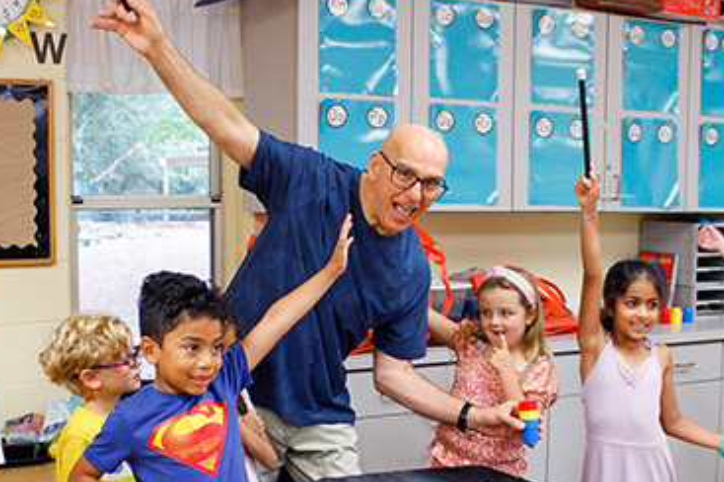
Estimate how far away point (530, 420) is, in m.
2.715
